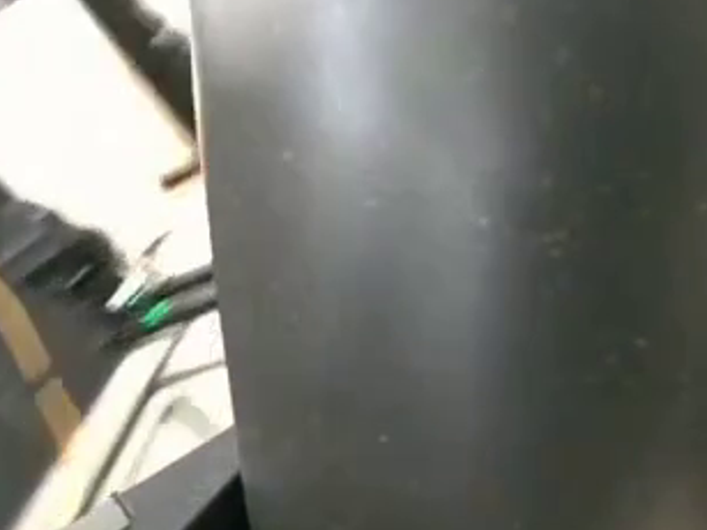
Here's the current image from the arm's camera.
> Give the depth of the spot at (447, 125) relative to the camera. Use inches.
1.9 inches
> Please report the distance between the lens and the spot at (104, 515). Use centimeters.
7.3 centimeters
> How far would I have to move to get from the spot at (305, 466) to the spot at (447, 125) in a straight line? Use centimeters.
3.3 centimeters
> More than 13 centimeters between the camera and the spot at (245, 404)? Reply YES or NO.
NO
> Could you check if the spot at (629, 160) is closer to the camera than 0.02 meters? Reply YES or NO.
NO
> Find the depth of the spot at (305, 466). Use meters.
0.065 meters
